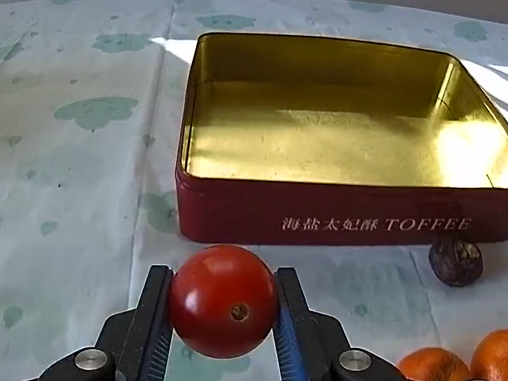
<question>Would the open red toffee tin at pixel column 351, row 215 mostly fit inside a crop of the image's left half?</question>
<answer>no</answer>
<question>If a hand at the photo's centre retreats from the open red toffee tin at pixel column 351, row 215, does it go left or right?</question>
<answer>left</answer>
